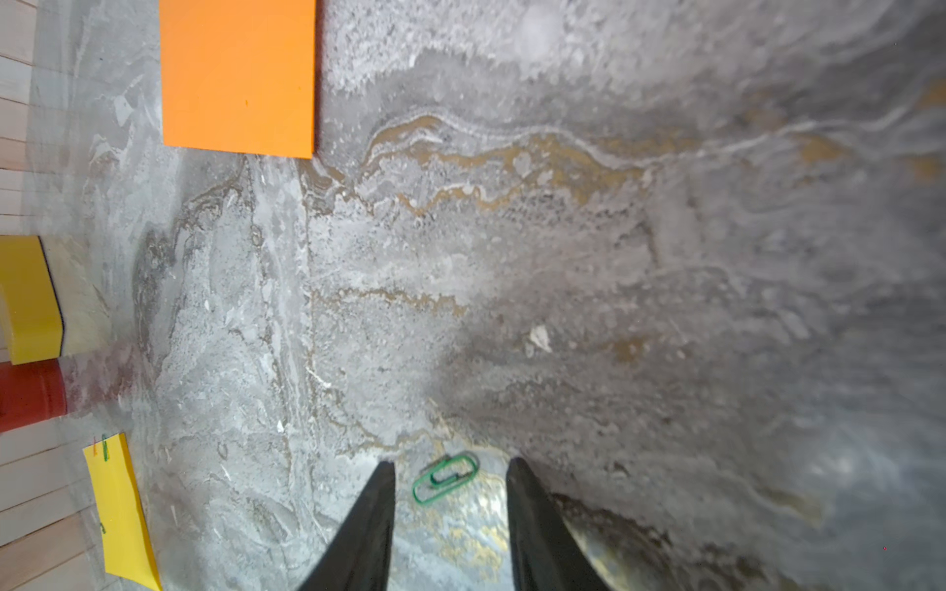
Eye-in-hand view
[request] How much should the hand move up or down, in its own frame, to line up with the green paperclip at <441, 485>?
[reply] Should be 1.8 centimetres down.
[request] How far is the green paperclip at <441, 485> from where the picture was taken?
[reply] I'd say 11.3 centimetres.
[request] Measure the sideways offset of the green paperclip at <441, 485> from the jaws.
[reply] Around 0.5 centimetres left.
